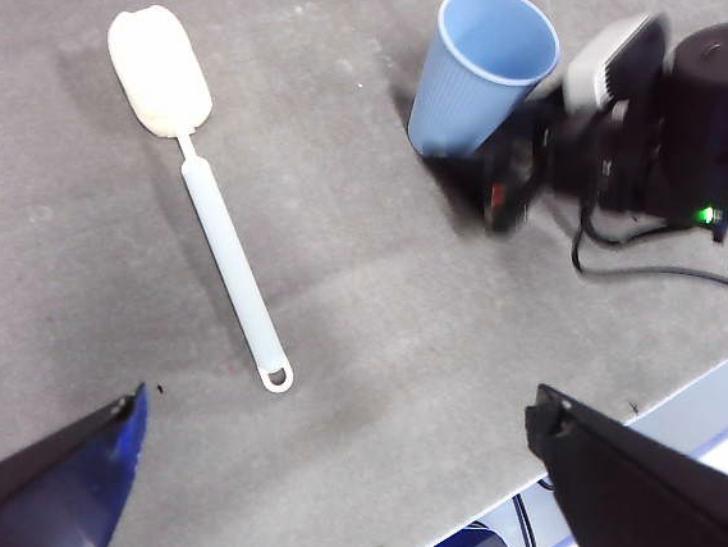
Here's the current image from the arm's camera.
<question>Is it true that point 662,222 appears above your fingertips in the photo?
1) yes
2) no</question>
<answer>1</answer>
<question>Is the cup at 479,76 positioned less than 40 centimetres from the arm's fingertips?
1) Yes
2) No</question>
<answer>1</answer>
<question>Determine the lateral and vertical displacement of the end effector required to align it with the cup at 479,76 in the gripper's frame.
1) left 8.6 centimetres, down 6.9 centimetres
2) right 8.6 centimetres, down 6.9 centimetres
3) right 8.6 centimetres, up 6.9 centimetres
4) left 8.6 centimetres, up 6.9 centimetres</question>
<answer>3</answer>
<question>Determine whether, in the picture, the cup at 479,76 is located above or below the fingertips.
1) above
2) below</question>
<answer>1</answer>
